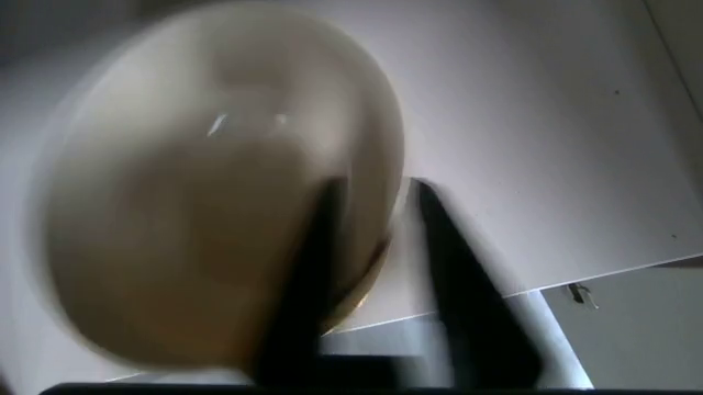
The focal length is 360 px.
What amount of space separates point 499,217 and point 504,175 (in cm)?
2.3

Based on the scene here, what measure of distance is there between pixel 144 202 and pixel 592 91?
23.3 centimetres

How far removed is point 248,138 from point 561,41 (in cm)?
17.9

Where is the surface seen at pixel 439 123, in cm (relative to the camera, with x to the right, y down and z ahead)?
(5.1, -4.1, 20.3)

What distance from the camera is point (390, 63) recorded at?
21.5 centimetres

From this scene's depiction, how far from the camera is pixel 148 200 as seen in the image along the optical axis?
16.7 cm

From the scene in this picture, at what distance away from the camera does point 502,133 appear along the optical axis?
196mm

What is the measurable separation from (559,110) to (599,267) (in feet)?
0.273

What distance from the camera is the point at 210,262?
0.167 meters

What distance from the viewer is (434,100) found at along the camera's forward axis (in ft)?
0.679

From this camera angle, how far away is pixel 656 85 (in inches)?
7.27

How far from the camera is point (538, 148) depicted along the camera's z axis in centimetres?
19.0

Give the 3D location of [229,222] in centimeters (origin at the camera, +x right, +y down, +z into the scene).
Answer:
(-5.6, 1.2, 16.9)

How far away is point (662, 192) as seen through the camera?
0.175m

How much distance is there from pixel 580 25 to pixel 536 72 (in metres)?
0.037

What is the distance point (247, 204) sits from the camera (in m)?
0.169

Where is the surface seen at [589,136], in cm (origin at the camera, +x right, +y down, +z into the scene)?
(12.5, -3.1, 18.7)

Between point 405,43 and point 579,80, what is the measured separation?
0.098 meters
